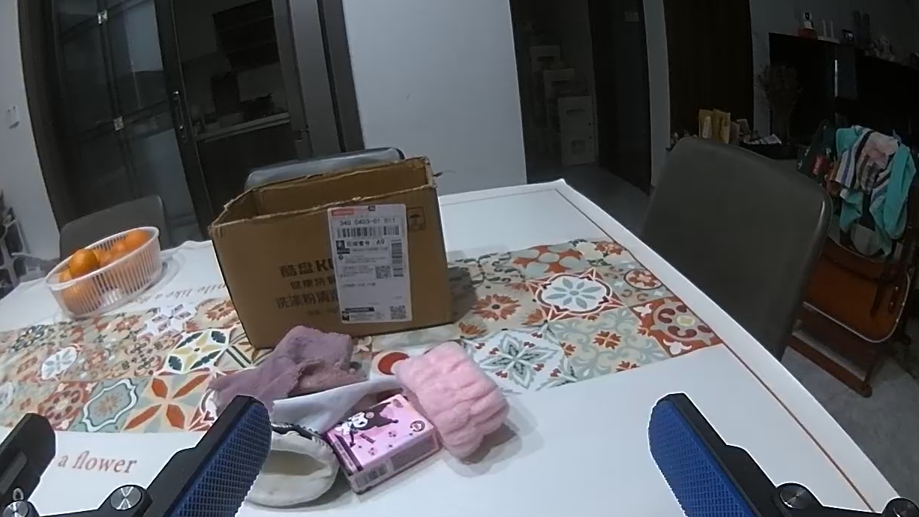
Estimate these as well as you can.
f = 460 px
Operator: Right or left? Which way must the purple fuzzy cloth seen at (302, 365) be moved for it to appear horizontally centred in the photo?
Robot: Right.
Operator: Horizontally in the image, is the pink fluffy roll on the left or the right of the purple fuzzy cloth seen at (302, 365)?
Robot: Right.
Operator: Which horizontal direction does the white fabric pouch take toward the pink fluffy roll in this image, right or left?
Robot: Right.
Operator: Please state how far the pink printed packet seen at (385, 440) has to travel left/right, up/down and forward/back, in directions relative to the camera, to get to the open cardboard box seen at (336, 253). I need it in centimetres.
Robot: Left: 6.6 centimetres; up: 13.4 centimetres; forward: 13.0 centimetres.
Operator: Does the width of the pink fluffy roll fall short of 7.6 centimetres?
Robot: Yes.
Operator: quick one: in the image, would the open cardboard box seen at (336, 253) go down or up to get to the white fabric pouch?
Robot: Down.
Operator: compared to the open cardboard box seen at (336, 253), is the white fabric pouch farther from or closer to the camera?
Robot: Closer.
